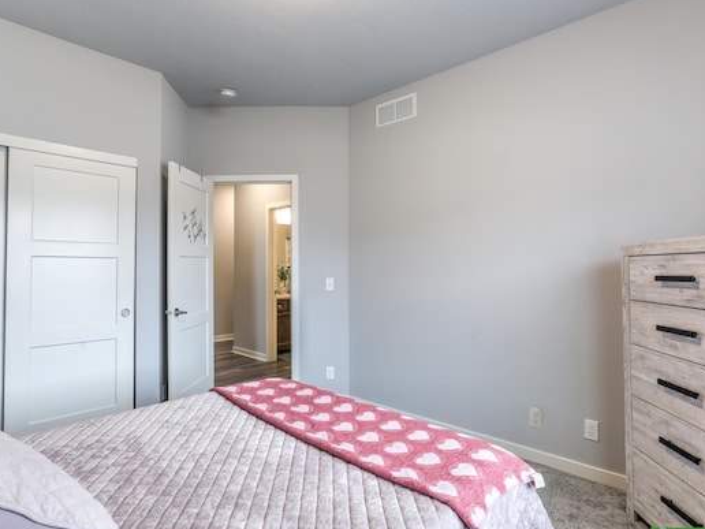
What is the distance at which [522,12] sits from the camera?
247 centimetres

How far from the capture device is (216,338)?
262 inches

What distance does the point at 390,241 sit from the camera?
349 centimetres

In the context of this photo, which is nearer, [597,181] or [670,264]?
[670,264]

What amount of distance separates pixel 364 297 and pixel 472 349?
103cm

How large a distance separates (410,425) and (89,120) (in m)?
2.74

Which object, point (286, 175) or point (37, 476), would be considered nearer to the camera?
point (37, 476)

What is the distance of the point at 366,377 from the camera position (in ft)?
12.1

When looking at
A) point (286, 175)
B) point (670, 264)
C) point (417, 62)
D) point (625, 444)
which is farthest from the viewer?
point (286, 175)

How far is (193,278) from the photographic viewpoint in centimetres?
326

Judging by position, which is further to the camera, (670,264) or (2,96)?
(2,96)

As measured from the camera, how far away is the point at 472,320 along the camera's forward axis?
3.02 metres

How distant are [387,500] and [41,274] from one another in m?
2.44

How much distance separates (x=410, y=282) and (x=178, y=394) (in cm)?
194

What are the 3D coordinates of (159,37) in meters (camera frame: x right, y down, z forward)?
(-1.21, -1.42, 2.54)

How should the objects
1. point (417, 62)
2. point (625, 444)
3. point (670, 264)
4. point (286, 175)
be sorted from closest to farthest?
1. point (670, 264)
2. point (625, 444)
3. point (417, 62)
4. point (286, 175)

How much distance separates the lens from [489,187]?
294 cm

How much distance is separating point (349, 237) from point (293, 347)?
1113 millimetres

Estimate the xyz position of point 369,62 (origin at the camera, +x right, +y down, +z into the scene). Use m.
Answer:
(0.11, -1.42, 2.97)

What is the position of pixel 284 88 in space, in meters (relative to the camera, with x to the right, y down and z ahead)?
(-0.55, -1.41, 3.33)

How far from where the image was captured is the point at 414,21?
249cm

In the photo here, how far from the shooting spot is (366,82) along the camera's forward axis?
130 inches

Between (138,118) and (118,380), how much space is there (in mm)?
1857
